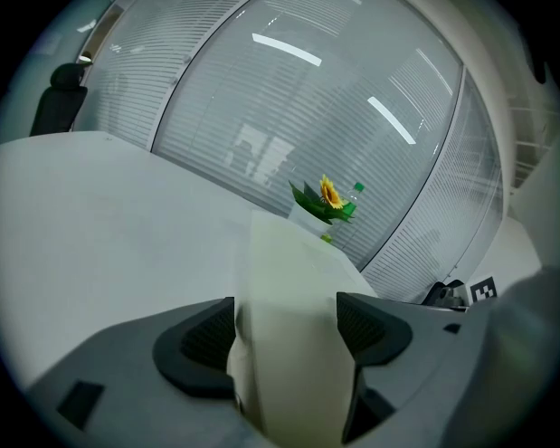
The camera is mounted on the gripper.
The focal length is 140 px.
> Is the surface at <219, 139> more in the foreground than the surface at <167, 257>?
no
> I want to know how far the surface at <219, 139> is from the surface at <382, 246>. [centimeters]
79.5
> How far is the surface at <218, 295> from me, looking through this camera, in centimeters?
15.7
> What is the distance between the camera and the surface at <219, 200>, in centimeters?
35.6
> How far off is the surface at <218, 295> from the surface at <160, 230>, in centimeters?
14.4
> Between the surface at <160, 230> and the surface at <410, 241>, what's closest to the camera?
surface at <160, 230>
